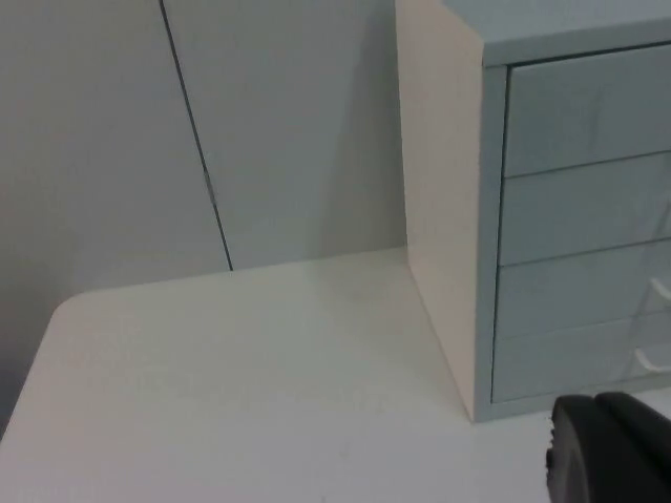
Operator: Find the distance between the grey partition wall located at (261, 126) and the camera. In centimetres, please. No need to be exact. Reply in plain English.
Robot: I'd say 71 centimetres.
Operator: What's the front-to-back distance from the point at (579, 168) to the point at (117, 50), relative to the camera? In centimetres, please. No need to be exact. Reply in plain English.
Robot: 22 centimetres.
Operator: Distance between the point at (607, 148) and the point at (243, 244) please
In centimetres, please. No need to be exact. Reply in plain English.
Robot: It's about 48 centimetres.
